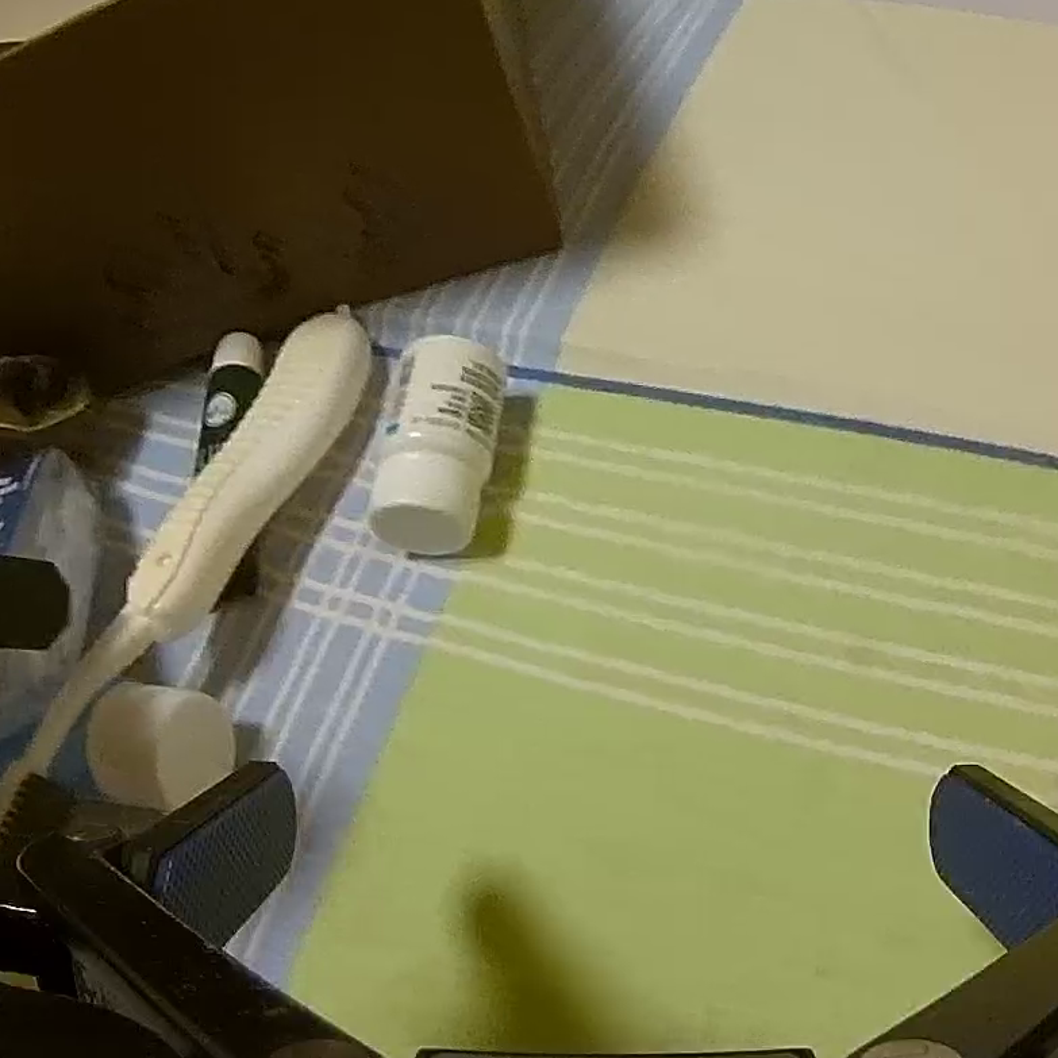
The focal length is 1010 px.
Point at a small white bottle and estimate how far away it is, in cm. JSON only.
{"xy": [439, 435], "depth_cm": 22.5}
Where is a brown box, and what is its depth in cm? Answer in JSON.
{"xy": [252, 106], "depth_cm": 21.1}
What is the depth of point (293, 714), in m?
0.225
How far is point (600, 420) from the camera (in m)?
0.245
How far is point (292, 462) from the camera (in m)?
0.240
